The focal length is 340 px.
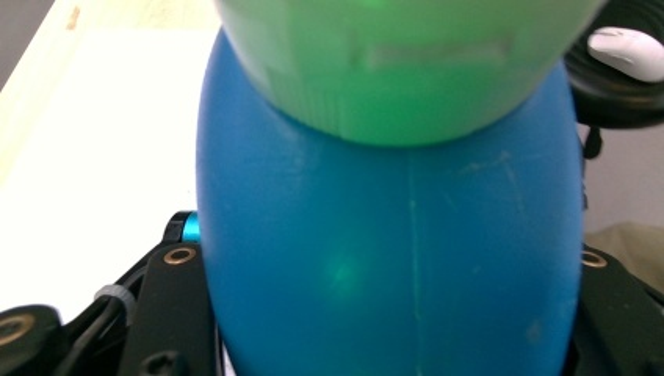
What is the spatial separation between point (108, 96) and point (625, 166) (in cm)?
128.5

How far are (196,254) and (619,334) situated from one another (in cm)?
9.0

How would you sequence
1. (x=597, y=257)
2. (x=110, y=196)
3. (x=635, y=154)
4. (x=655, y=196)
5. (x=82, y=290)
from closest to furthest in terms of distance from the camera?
(x=597, y=257) < (x=82, y=290) < (x=110, y=196) < (x=655, y=196) < (x=635, y=154)

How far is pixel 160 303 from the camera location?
0.223 ft

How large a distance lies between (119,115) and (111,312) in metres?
0.336

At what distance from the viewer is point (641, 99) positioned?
0.515 metres

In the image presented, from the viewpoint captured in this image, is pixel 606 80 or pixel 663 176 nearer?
pixel 606 80

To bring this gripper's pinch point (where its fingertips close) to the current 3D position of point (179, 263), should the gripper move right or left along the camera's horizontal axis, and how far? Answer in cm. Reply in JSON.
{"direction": "left", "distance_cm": 4.6}

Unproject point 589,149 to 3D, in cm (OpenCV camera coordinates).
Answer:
(47.8, -7.1, 62.7)

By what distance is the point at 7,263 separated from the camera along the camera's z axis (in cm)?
28.8

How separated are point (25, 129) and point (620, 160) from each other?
4.462ft

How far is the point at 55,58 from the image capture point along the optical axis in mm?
389

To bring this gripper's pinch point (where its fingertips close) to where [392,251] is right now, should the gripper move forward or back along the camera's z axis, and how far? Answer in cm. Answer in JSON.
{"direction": "back", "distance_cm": 5.6}

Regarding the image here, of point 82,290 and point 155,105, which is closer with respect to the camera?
point 82,290

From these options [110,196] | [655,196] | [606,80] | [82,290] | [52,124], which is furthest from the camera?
[655,196]

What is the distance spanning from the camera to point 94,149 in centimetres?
33.1

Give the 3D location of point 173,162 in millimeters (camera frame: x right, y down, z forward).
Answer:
(-150, -24, 319)

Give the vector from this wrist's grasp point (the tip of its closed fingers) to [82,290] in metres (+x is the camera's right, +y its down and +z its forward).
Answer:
(-0.214, 0.076, 0.162)

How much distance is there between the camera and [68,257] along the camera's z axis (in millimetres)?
287

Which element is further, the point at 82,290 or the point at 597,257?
the point at 82,290

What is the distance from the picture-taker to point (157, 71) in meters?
0.368

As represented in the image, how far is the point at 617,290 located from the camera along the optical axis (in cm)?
7.2

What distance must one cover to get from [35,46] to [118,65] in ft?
0.396

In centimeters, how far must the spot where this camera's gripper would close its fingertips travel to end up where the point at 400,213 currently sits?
5.6

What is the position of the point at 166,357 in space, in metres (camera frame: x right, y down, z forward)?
(-0.028, 0.028, 0.056)

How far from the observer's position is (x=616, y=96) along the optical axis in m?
0.519

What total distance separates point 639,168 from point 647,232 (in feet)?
2.824
